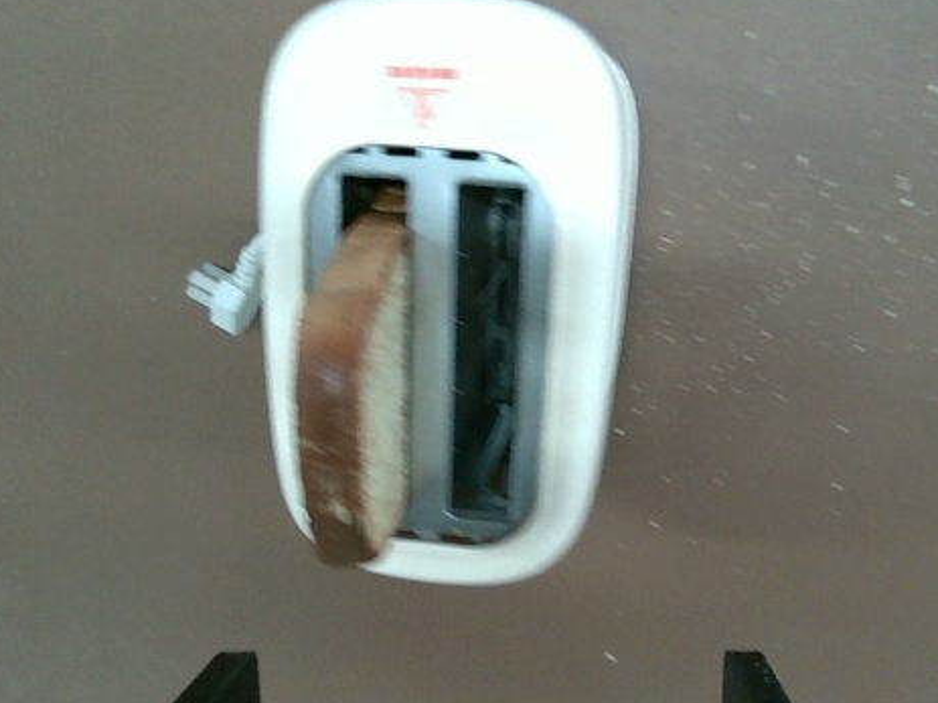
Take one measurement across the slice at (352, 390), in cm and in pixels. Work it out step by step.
Real span: about 11.2 cm
Edge pixels: (352, 225), (352, 564)
Span in pixels = 564 - 225 = 339 px
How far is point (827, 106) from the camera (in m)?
0.394
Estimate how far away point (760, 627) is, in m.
0.489
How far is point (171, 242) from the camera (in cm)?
45.2
